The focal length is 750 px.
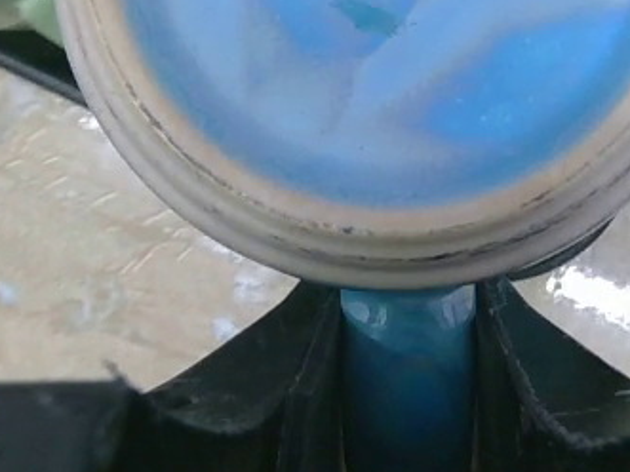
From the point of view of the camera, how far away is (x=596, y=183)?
0.266 feet

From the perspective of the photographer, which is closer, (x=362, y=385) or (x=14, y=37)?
(x=362, y=385)

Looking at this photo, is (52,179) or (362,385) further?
(52,179)

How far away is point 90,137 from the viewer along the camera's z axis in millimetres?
245

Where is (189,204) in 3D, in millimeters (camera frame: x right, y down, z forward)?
(-14, -4, 86)

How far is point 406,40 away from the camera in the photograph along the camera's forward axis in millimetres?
79

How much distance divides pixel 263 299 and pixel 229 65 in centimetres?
17.0

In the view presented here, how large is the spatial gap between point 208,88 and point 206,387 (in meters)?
0.032

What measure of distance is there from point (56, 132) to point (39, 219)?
3.0 centimetres

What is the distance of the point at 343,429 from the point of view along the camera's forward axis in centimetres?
11.2

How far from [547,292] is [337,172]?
16.2cm

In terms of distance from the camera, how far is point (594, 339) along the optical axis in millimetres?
227

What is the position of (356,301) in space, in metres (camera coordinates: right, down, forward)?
(0.006, 0.009, 0.104)

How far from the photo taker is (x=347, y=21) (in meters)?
0.080

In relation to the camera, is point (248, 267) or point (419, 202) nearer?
point (419, 202)

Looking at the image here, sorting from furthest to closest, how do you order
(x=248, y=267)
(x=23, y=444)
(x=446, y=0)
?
(x=248, y=267), (x=446, y=0), (x=23, y=444)

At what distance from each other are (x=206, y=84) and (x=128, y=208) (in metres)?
0.173

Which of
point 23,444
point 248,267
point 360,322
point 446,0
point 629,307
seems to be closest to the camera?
point 23,444

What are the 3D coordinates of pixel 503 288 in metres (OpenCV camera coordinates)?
(0.029, 0.008, 0.114)

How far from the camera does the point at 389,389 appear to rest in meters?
0.107

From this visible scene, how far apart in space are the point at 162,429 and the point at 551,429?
3.0 centimetres

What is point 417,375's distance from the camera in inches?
4.17

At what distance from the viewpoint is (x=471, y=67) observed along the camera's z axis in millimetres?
79
